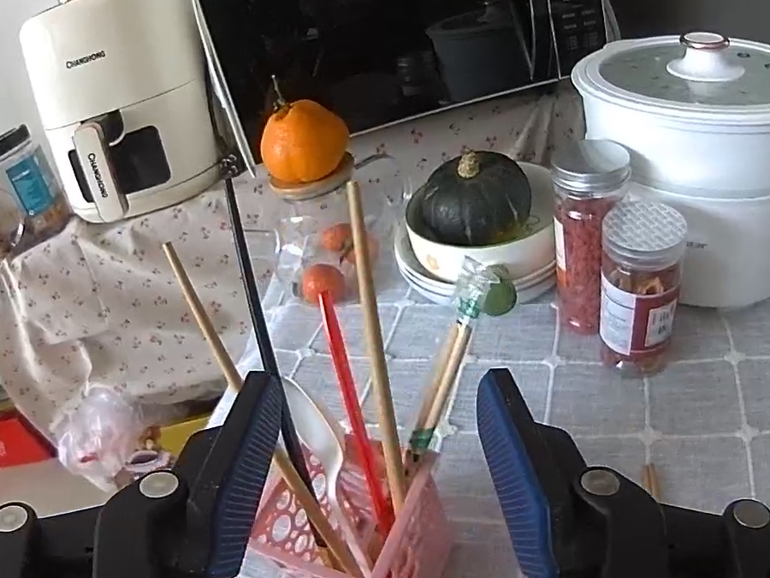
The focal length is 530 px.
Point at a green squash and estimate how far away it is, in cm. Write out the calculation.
Pixel: (474, 200)
Opposite edges: (471, 151), (471, 246)
Size in the image = 246 - 151 = 95 px
True size ~ 8.1 cm
Depth = focal length * true size / size in the image = 530 * 8.1 / 95 = 45.2 cm
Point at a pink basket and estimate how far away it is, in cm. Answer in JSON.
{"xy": [412, 560], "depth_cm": 22.5}
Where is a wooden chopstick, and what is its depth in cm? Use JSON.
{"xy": [393, 471], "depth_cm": 21.9}
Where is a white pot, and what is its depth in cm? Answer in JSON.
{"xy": [721, 123], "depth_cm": 27.9}
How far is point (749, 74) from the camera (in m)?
0.331
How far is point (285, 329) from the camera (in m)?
0.499
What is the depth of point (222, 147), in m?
0.655
